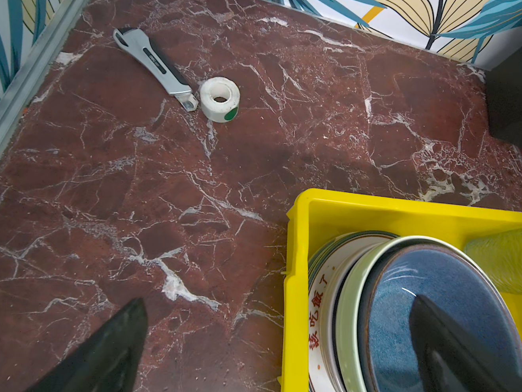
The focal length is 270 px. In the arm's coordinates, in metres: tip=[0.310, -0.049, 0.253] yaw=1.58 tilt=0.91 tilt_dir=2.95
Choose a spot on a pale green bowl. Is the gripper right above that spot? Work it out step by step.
Pale green bowl: pixel (345, 315)
Spot straight below the gripper: (222, 293)
Error right in the picture ~ 0.086 m
Error up in the picture ~ -0.013 m
Picture right, in the arm's axes = (cos(yaw), sin(yaw)) = (cos(1.58), sin(1.58)) = (-0.009, 1.000)
Picture up, in the arm's axes = (-sin(yaw), cos(yaw)) = (-1.000, -0.009)
Move = error right * picture right + error up * picture up = 0.086 * (-0.009, 1.000) + (-0.013) * (-1.000, -0.009) = (0.012, 0.086) m
New position = tip + move = (0.310, -0.049) + (0.012, 0.086) = (0.322, 0.037) m
Length of the move = sqrt(0.012**2 + 0.086**2) = 0.087 m
Lined up (within 0.02 m)? 0.087 >= 0.02, so no
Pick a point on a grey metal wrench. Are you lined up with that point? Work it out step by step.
Grey metal wrench: pixel (155, 66)
Spot straight below the gripper: (222, 293)
Error right in the picture ~ -0.117 m
Error up in the picture ~ 0.271 m
Picture right, in the arm's axes = (cos(yaw), sin(yaw)) = (cos(1.58), sin(1.58)) = (-0.009, 1.000)
Picture up, in the arm's axes = (-sin(yaw), cos(yaw)) = (-1.000, -0.009)
Move = error right * picture right + error up * picture up = -0.117 * (-0.009, 1.000) + 0.271 * (-1.000, -0.009) = (-0.270, -0.119) m
New position = tip + move = (0.310, -0.049) + (-0.270, -0.119) = (0.040, -0.168) m
Length of the move = sqrt((-0.270)**2 + (-0.119)**2) = 0.295 m
Lined up (within 0.02 m)? 0.295 >= 0.02, so no
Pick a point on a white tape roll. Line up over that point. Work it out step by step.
White tape roll: pixel (219, 99)
Spot straight below the gripper: (222, 293)
Error right in the picture ~ -0.024 m
Error up in the picture ~ 0.238 m
Picture right, in the arm's axes = (cos(yaw), sin(yaw)) = (cos(1.58), sin(1.58)) = (-0.009, 1.000)
Picture up, in the arm's axes = (-sin(yaw), cos(yaw)) = (-1.000, -0.009)
Move = error right * picture right + error up * picture up = -0.024 * (-0.009, 1.000) + 0.238 * (-1.000, -0.009) = (-0.238, -0.026) m
New position = tip + move = (0.310, -0.049) + (-0.238, -0.026) = (0.072, -0.075) m
Length of the move = sqrt((-0.238)**2 + (-0.026)**2) = 0.239 m
Lined up already (within 0.02 m)? 0.239 >= 0.02, so no
